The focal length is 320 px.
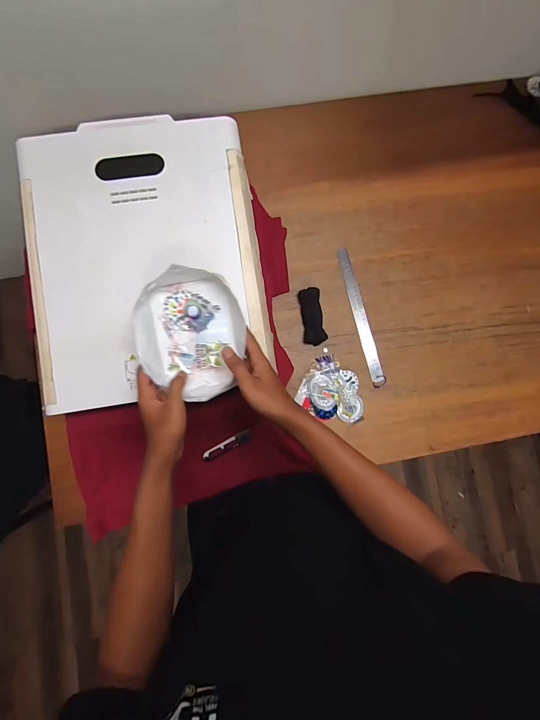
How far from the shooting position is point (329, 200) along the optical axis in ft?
2.543

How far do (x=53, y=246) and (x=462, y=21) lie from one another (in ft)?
3.401

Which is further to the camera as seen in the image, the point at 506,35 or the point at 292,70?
the point at 506,35

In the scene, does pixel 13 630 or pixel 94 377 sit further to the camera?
pixel 13 630

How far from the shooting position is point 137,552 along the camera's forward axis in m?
0.381

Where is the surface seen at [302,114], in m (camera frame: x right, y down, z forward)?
(0.080, -0.611, 0.792)

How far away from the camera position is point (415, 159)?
0.785 metres

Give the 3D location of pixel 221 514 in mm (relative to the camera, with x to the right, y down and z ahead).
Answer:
(-83, 264, 545)

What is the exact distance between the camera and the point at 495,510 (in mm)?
1531

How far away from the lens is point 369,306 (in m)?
0.756

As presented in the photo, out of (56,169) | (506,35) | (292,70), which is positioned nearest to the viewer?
(56,169)

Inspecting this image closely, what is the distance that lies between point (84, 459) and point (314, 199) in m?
0.782

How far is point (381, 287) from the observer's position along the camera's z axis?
0.762 metres

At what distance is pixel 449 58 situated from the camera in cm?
80.1

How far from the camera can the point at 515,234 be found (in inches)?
30.46

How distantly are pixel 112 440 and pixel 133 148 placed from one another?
22.53 inches

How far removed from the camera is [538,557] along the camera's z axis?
1.518 meters

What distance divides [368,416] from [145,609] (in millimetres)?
549

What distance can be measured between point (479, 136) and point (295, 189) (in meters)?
0.484

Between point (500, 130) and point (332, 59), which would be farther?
point (500, 130)

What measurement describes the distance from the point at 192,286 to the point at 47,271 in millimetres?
277

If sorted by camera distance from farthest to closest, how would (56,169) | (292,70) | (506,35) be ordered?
(506,35)
(292,70)
(56,169)

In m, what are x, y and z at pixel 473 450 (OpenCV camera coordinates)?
(0.981, 0.436, 1.531)
